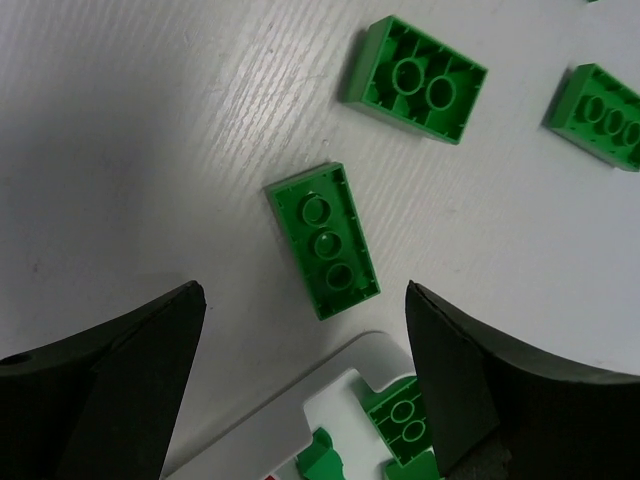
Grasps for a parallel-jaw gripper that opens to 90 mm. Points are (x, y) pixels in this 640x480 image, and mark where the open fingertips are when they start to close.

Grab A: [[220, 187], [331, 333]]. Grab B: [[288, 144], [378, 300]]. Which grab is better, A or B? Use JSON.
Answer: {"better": "B", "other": "slips"}

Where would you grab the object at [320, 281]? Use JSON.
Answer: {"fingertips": [[266, 264], [376, 216]]}

